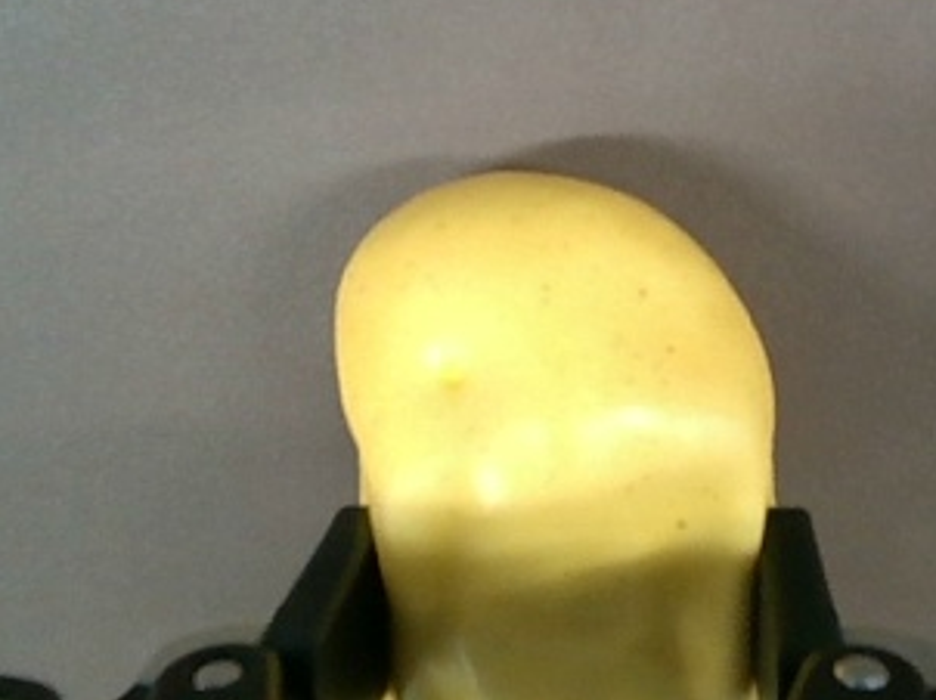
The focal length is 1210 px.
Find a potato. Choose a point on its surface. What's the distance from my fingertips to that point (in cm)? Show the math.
Where the fingertips would meet: at (572, 624), depth ≈ 16.4 cm
Potato: at (559, 398), depth ≈ 13.3 cm
Forward = object depth - fingertip depth = 13.3 - 16.4 = -3.1 cm
Right of the fingertips ≈ 0.1 cm
Down from the fingertips ≈ -3.7 cm
Distance = √(forward² + right² + down²) = √((-3.1)² + 0.1² + (-3.7)²) = 4.8 cm
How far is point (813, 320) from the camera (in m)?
0.174
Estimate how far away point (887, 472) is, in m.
0.181
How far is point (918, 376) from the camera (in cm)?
17.6
